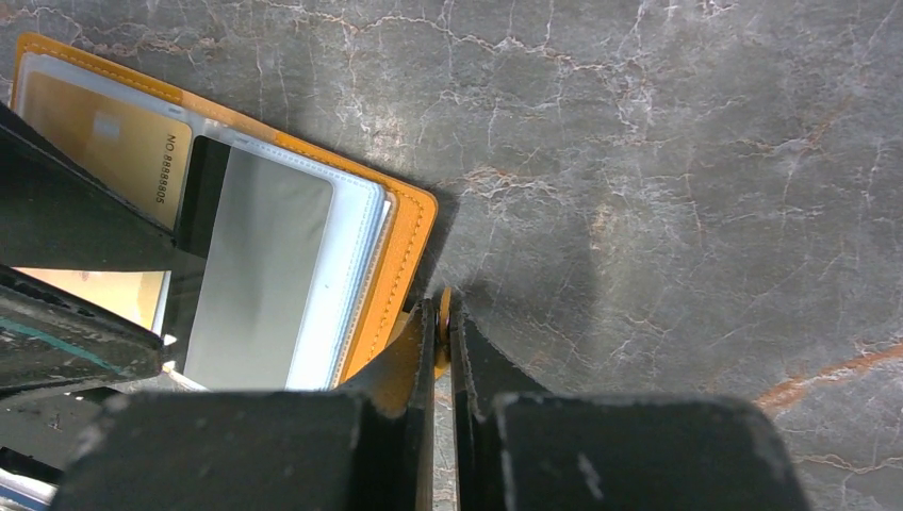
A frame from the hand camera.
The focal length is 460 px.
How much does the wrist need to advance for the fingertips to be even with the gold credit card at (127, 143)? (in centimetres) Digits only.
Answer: 4.6
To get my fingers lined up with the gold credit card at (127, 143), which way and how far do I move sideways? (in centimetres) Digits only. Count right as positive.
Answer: -10.8
